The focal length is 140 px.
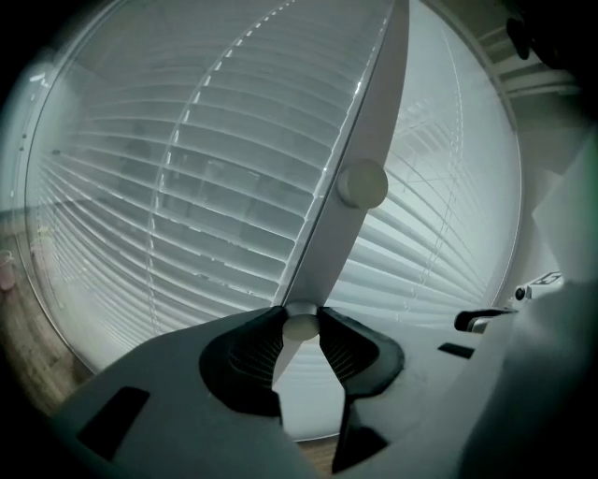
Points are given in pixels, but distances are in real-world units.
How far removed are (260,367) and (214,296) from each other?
0.09m

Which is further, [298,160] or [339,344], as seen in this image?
[298,160]

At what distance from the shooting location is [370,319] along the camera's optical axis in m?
0.18

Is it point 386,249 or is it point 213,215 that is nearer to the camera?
point 213,215

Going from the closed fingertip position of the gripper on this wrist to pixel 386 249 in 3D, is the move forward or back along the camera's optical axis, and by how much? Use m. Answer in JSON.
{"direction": "forward", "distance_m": 0.039}

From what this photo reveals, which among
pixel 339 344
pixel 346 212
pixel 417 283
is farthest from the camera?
pixel 417 283

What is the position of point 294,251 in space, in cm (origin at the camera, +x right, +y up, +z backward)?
(-0.5, -1.0, -12.5)

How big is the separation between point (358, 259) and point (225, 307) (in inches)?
5.82

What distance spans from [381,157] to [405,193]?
7.5 centimetres

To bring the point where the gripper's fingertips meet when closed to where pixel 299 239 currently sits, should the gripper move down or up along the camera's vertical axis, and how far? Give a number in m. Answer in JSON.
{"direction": "up", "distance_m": 0.053}

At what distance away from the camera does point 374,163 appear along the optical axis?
0.260 feet

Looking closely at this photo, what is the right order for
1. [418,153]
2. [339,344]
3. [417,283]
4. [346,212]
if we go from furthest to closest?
[417,283] > [418,153] > [346,212] > [339,344]

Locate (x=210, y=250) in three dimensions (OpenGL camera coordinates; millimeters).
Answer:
(-79, -10, -113)

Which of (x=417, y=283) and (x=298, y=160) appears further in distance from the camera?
(x=417, y=283)

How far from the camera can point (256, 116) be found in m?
0.09

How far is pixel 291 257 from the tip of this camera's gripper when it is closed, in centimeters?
4.3

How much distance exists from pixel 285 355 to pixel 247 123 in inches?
8.21

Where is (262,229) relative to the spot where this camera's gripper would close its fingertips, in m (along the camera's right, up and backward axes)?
(-0.040, 0.062, -0.007)

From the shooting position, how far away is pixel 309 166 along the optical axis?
110mm

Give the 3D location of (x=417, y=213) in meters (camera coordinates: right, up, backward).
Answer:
(0.147, 0.032, -0.145)

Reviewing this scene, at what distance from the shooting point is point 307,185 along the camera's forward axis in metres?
0.11

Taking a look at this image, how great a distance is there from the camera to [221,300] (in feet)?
0.41

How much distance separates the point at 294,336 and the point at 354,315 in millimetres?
108

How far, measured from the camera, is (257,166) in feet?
0.34

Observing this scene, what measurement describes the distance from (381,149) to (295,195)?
7.9cm

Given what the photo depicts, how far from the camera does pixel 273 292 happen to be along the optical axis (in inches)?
5.20

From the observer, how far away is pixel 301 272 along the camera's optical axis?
10.1cm
